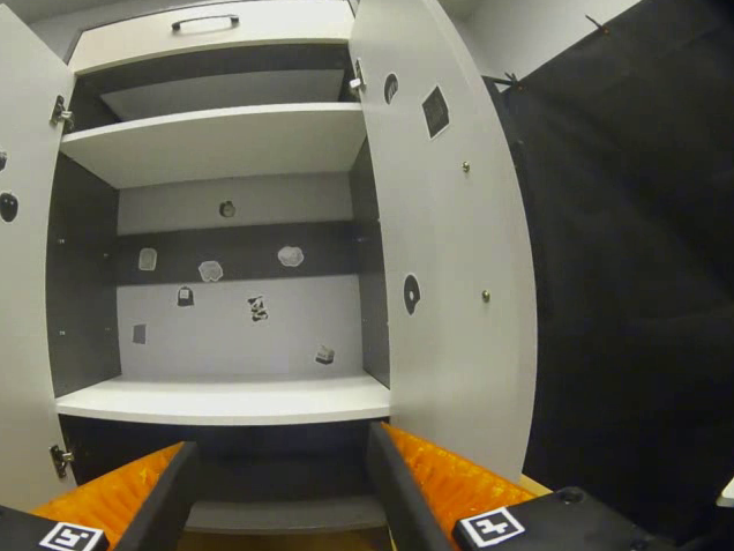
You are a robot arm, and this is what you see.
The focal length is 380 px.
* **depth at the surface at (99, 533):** 0.053 m
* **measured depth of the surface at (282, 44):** 0.509 m
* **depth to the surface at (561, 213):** 1.141 m
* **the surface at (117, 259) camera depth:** 0.681 m
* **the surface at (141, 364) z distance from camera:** 0.691 m
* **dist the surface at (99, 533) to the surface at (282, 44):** 0.699 m
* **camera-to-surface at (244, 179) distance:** 0.784 m
